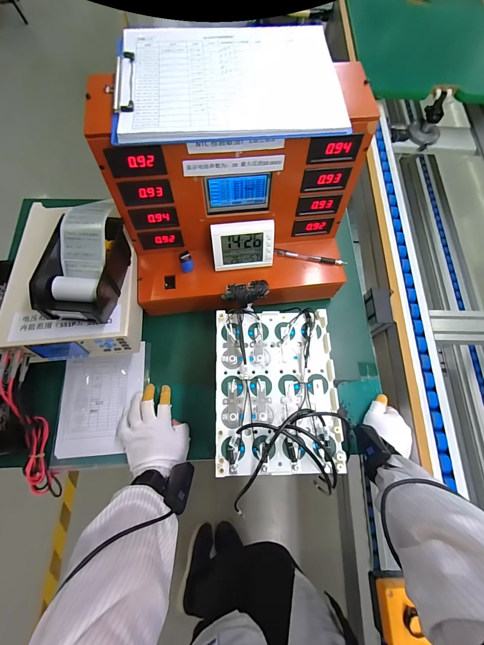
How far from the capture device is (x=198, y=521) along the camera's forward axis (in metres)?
1.09

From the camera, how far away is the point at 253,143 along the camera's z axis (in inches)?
16.27

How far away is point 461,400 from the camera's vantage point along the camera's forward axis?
3.272 ft

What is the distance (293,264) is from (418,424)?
1.250 ft

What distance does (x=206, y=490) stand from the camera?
1.14 meters

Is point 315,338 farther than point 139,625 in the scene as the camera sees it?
Yes

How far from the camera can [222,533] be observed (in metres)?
1.12

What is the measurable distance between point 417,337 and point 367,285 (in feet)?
0.59

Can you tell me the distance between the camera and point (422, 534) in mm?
297

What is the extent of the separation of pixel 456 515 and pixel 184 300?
50.3cm

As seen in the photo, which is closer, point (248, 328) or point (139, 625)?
point (139, 625)

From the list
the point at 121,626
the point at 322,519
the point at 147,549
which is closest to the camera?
the point at 121,626

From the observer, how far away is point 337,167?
0.46 metres

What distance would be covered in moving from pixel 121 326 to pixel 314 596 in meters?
0.68

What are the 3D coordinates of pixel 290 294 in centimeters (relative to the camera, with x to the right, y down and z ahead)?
(10.2, -5.9, 61.9)

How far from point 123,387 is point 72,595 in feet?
1.12

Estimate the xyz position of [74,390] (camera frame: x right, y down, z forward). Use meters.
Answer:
(-0.325, 0.133, 0.565)

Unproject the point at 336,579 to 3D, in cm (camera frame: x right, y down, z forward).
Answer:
(31.9, 86.4, 97.8)

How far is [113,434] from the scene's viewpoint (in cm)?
53.7

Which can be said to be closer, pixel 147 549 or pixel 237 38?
pixel 147 549

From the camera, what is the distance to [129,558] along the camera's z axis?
1.010 feet

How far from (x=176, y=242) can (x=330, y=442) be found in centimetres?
43.5

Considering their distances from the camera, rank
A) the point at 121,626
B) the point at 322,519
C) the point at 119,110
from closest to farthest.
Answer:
the point at 121,626
the point at 119,110
the point at 322,519
